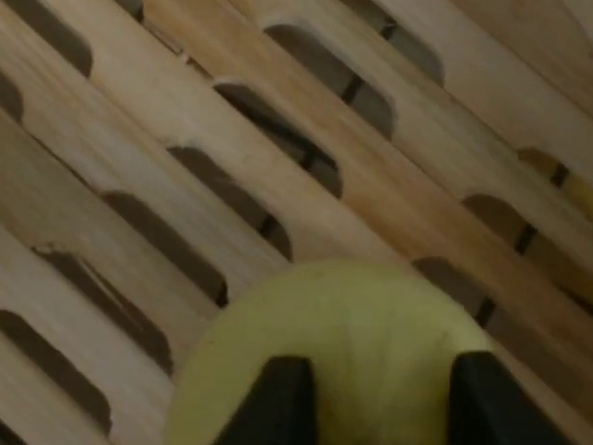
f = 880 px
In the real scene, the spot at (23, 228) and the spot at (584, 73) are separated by 4.4 inches, point to point.
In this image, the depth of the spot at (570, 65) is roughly 6.7 inches.
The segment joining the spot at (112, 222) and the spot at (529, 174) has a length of 3.2 inches.
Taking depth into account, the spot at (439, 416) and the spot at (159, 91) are 3.5 inches apart.
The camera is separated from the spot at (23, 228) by 6.6 inches.
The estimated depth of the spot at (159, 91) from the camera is 6.8 inches.
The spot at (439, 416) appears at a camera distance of 4.6 inches.
